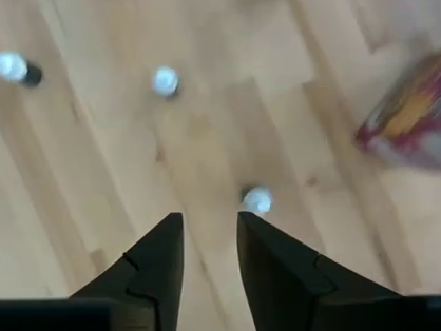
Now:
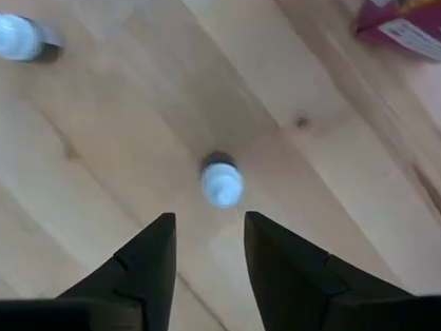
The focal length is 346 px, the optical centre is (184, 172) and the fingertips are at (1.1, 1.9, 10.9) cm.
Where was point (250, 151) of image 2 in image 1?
[276, 191]
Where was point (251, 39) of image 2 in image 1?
[294, 124]
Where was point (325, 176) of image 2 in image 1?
[317, 220]
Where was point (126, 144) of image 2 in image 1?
[197, 164]
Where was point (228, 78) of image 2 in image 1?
[273, 142]
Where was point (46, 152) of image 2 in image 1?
[145, 154]
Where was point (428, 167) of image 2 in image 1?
[382, 232]
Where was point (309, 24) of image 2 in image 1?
[329, 126]
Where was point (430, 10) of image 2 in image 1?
[397, 139]
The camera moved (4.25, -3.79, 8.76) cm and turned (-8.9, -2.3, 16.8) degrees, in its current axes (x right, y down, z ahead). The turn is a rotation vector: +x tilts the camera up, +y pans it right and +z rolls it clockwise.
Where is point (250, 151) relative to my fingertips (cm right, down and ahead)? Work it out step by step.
Match in image 1: (276, 191)
Lens distortion: small
Without the rotation = (276, 191) rotated by (8.9, 2.3, -16.8) degrees = (286, 108)
Disparity in y = 108 − 151 = -43 px
Pixels from centre = 108 − 172 = -64 px
Depth = (focal length × move down − pixels from centre × move ahead) / disparity = (346 × (-3.79) − (-64) × 8.76) / (-43) = (-1311.34 − (-560.64)) / (-43) = -750.7 / (-43) = 17.5 cm
Right of the camera = (x − centre x) × depth / focal length = (250 − 184) × 17.5 / 346 = 3.3 cm
Down from the camera = (y − centre y) × depth / focal length = (151 − 172) × 17.5 / 346 = -1.1 cm
Offset = (right, down, depth) − fingertips = (3.3, -1.1, 17.5) − (1.1, 1.9, 10.9) = (2.2, -3.0, 6.6) cm
Would closing now pinch that exact spot? no
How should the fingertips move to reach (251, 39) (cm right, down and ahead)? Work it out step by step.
Match in image 1: (294, 124)
Lens distortion: small
Without the rotation = (294, 124) rotated by (8.9, 2.3, -16.8) degrees = (287, 33)
Disparity in x = 287 − 251 = 36 px
Pixels from centre = 287 − 184 = 103 px
Depth = (focal length × move right − pixels from centre × move ahead) / disparity = (346 × 4.25 − 103 × 8.76) / 36 = (1470.5 − 902.28) / 36 = 568.22 / 36 = 15.8 cm
Right of the camera = (x − centre x) × depth / focal length = (251 − 184) × 15.8 / 346 = 3.1 cm
Down from the camera = (y − centre y) × depth / focal length = (39 − 172) × 15.8 / 346 = -6.1 cm
Offset = (right, down, depth) − fingertips = (3.1, -6.1, 15.8) − (1.1, 1.9, 10.9) = (2.0, -8.0, 4.9) cm
Would closing now pinch that exact spot? no
